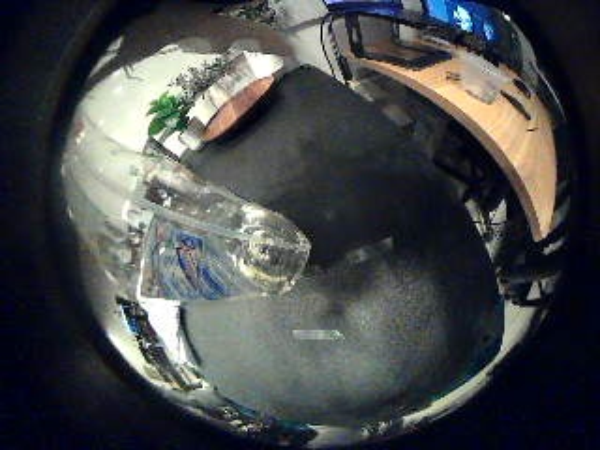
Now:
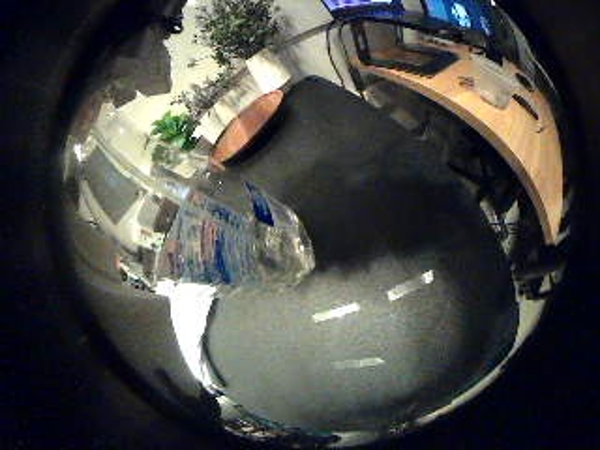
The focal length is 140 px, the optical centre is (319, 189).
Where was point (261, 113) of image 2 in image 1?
[251, 96]
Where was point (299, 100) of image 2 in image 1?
[288, 85]
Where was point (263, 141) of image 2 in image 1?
[250, 122]
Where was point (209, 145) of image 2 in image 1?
[201, 125]
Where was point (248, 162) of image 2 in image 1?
[235, 141]
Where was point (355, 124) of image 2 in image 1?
[334, 107]
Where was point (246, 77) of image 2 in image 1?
[242, 63]
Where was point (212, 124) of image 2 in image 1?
[206, 106]
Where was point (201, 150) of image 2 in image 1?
[193, 132]
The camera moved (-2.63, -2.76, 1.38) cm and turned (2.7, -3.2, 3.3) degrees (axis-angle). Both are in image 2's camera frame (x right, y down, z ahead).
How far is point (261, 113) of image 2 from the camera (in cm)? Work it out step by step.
Match in image 1: (251, 96)
Lens distortion: too large to triangulate
Estimated depth: about 32.4 cm
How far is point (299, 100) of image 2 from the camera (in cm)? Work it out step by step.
Match in image 1: (288, 85)
Lens distortion: too large to triangulate
Estimated depth: about 33.8 cm
